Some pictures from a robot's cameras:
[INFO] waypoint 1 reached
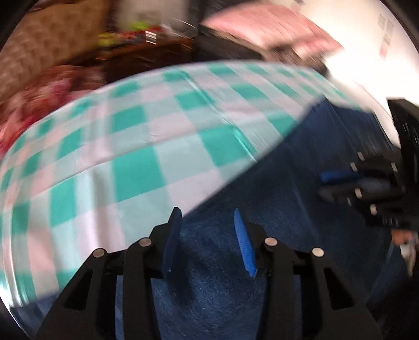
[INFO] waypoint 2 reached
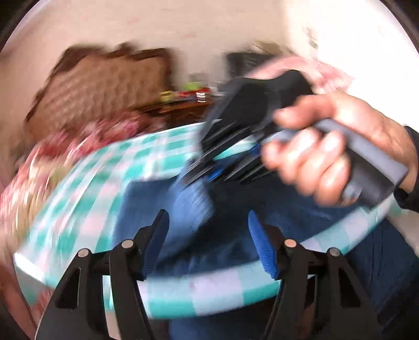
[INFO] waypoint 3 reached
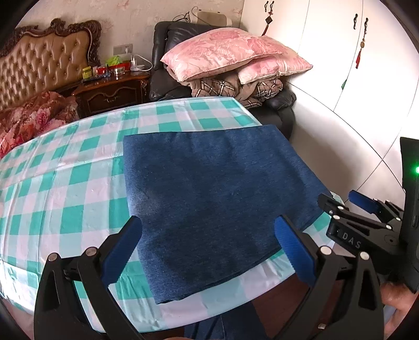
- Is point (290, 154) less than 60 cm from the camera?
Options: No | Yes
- Yes
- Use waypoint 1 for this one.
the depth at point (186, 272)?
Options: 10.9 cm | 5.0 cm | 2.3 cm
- 10.9 cm
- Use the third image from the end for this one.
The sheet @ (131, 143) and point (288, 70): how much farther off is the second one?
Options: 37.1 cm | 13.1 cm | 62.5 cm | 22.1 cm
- 22.1 cm
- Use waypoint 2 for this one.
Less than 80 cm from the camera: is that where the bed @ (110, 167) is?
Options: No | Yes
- Yes
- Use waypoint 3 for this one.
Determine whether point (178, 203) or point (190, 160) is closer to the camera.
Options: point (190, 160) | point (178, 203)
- point (178, 203)
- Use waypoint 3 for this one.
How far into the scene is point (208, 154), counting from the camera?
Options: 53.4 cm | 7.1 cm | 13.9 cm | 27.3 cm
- 27.3 cm
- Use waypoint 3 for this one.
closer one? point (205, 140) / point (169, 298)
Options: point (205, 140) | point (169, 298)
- point (169, 298)
